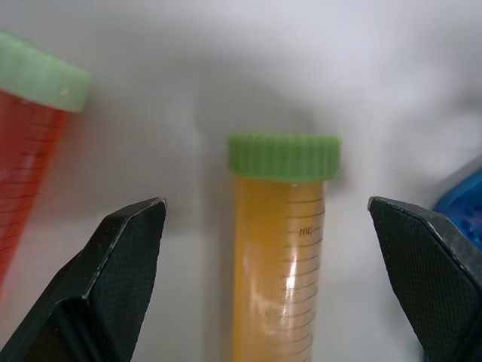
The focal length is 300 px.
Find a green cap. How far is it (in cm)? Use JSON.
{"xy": [34, 75], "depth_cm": 8.5}
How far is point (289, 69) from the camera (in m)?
0.106
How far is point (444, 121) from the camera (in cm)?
11.5
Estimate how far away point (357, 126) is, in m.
0.111
